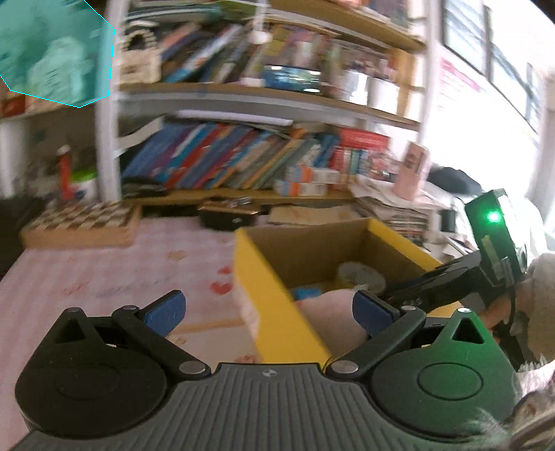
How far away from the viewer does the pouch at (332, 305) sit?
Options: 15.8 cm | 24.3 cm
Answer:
24.3 cm
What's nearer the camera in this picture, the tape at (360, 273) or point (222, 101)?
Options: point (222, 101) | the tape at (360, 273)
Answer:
the tape at (360, 273)
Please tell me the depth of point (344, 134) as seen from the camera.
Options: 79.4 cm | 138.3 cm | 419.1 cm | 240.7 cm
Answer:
79.4 cm
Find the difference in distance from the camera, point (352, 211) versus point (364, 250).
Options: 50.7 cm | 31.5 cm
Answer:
31.5 cm
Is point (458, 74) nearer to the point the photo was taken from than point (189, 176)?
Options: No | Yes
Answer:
No
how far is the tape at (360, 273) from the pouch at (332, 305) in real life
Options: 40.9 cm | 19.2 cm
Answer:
19.2 cm
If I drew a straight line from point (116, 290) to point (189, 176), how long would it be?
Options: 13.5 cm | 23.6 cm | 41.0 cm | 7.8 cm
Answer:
41.0 cm
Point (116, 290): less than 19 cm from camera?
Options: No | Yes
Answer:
No
